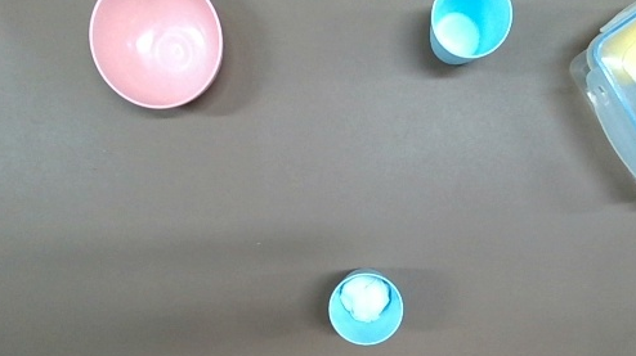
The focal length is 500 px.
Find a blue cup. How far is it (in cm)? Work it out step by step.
Location: (471, 18)
Endpoints: (431, 18), (511, 18)
Size in the image = 511 - 431 = 80 px
True size ≈ 8.5 cm
Distance = focal length × true size / size in the image = 500 × 8.5 / 80 = 53.1 cm
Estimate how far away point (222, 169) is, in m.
0.577
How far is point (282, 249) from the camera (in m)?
0.591
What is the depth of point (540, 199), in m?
0.578
